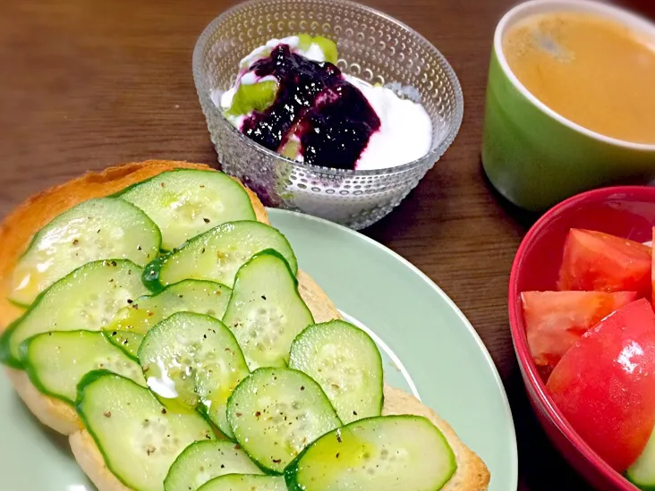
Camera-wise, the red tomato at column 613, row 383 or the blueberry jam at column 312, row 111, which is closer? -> the red tomato
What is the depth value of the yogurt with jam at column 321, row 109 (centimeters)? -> 33.1cm
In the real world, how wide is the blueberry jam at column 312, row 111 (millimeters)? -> 39mm
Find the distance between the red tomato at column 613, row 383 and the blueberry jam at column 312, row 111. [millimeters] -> 153mm
